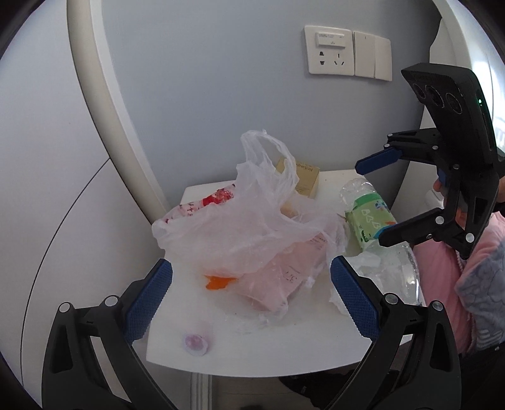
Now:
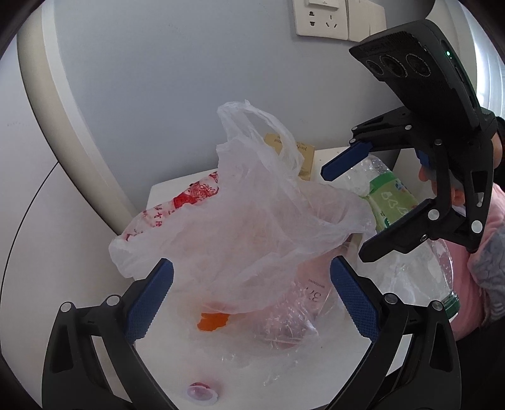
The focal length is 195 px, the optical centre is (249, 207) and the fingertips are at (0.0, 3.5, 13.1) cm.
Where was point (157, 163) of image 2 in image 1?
[192, 170]
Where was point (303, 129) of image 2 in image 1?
[310, 152]
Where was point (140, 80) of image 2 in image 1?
[181, 104]
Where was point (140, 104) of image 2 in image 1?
[181, 124]
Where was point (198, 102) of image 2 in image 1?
[226, 126]
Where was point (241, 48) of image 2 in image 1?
[261, 84]
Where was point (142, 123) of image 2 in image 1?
[182, 138]
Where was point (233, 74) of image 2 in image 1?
[253, 106]
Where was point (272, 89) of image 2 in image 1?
[285, 119]
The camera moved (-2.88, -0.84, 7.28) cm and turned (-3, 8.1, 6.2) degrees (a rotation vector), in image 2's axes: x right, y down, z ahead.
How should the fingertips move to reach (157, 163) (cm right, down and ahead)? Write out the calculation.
Same point in image 1: (192, 170)
Lens distortion: too large to triangulate
Depth by eye ≈ 29.3 cm
Right of the camera ≈ -15.2 cm
Down from the camera ≈ -7.3 cm
Offset = (right, down, depth) - fingertips = (-15.2, -7.3, 29.3) - (0.0, 3.5, 13.1) = (-15.2, -10.8, 16.2) cm
Between the fingers? no
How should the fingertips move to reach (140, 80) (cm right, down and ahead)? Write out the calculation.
Same point in image 1: (181, 104)
Lens distortion: too large to triangulate
Depth by eye ≈ 19.0 cm
Right of the camera ≈ -14.7 cm
Down from the camera ≈ -17.1 cm
Offset = (right, down, depth) - fingertips = (-14.7, -17.1, 19.0) - (0.0, 3.5, 13.1) = (-14.7, -20.6, 5.9) cm
Between the fingers? no
